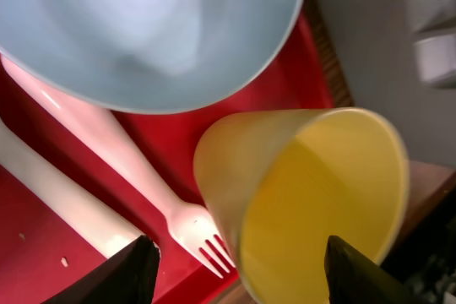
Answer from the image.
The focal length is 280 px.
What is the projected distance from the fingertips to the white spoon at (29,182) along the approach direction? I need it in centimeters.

3.0 centimeters.

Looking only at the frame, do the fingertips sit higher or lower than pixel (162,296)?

Higher.

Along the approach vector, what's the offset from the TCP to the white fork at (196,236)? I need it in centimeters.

6.1 centimeters.

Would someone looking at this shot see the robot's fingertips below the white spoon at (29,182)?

Yes.

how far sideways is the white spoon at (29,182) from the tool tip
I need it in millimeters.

Left by 92 millimeters.

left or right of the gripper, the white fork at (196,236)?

Left.

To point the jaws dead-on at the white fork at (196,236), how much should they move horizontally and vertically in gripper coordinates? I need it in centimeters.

Left by 2.8 centimeters, down by 5.1 centimeters.

